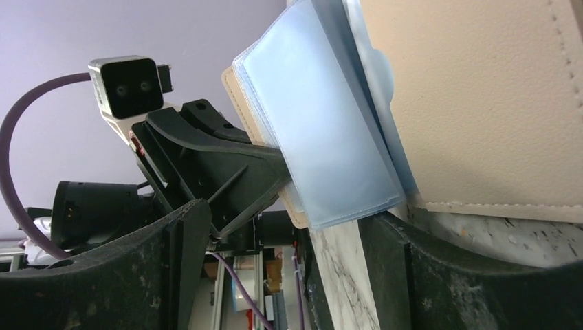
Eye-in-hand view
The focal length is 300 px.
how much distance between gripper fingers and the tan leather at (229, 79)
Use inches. 3.1in.
